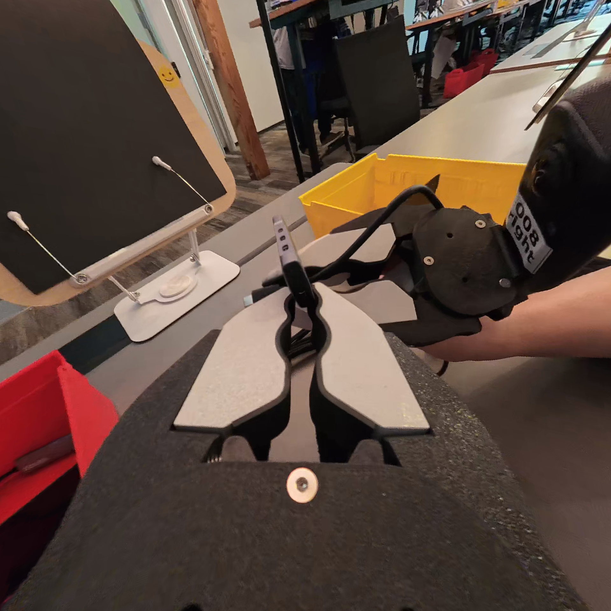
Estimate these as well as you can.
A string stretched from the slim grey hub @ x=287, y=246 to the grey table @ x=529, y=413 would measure 28.4cm.
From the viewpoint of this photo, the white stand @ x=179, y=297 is 47.7cm away.
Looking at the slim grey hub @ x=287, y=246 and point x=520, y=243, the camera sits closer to the slim grey hub @ x=287, y=246.
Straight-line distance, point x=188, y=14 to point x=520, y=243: 520.3cm.
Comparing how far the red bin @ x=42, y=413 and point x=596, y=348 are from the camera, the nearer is point x=596, y=348.
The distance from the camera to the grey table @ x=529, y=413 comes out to 24.2cm.
